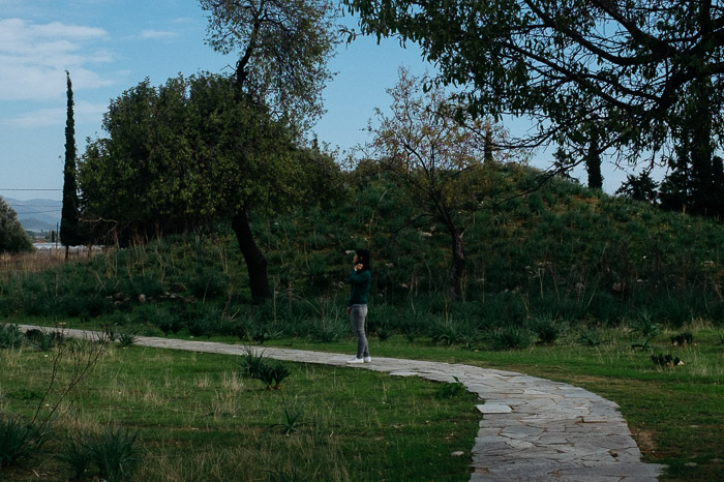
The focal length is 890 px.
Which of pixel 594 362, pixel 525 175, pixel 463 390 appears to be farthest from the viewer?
pixel 525 175

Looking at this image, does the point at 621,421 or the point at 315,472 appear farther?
the point at 621,421

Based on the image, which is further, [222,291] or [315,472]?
[222,291]

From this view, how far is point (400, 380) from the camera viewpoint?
12.4 m

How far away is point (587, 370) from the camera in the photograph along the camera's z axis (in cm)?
1338

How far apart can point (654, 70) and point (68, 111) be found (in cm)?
4742

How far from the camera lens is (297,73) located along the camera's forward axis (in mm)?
23639

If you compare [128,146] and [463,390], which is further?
[128,146]

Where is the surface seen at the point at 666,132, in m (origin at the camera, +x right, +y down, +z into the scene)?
(2.66, -0.95, 7.96)

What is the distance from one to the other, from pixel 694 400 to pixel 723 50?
16.0ft

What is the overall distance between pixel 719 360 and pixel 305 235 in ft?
60.3

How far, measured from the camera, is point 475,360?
48.7ft

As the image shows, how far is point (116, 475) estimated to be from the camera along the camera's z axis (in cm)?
685

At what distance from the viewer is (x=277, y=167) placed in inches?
873

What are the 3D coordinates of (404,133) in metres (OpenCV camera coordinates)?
(1.12, -2.83, 23.57)

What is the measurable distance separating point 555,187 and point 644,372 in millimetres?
22933

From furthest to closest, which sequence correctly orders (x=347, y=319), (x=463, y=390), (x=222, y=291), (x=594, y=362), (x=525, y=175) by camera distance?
1. (x=525, y=175)
2. (x=222, y=291)
3. (x=347, y=319)
4. (x=594, y=362)
5. (x=463, y=390)

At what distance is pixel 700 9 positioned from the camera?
7.01 metres

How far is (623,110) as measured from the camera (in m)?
7.41

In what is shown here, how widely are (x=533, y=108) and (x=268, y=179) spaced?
49.6 ft

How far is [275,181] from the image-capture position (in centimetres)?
2249

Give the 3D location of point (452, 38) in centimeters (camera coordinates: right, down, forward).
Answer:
(77, -172, 759)

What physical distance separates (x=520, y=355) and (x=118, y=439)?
958cm
